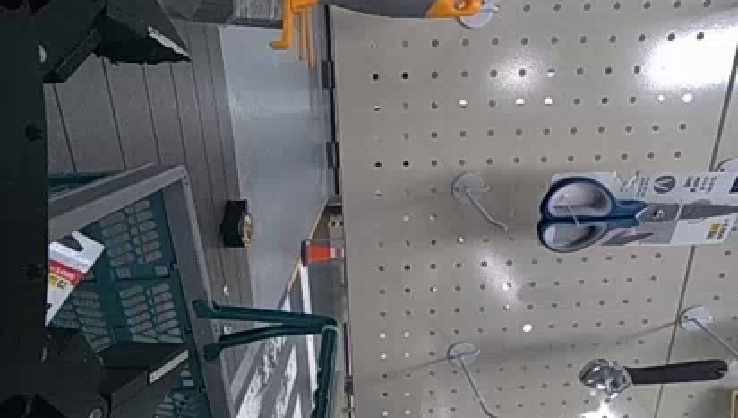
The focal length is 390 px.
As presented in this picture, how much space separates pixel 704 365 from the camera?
1.235ft

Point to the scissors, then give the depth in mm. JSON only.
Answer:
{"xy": [593, 207], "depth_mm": 330}

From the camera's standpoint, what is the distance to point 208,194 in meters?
0.730

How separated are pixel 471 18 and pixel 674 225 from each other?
0.262 meters

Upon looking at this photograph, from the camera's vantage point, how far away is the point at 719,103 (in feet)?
1.277

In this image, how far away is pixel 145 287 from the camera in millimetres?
333

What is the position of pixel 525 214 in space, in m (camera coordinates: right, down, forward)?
(0.170, 0.006, 0.419)

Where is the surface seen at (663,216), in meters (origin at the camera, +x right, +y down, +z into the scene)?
(0.256, 0.006, 0.331)

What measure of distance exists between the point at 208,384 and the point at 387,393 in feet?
0.732

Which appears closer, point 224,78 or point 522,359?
point 522,359

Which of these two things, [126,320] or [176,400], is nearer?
[126,320]

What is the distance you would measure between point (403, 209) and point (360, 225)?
0.049 meters

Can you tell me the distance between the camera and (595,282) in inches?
17.49

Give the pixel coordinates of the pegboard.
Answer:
(531,225)

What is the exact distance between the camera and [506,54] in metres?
0.374

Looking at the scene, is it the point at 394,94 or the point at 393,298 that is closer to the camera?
the point at 394,94

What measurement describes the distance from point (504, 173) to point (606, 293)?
198mm

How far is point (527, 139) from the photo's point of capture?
1.302 ft

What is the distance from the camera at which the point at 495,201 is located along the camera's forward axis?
41.5 centimetres
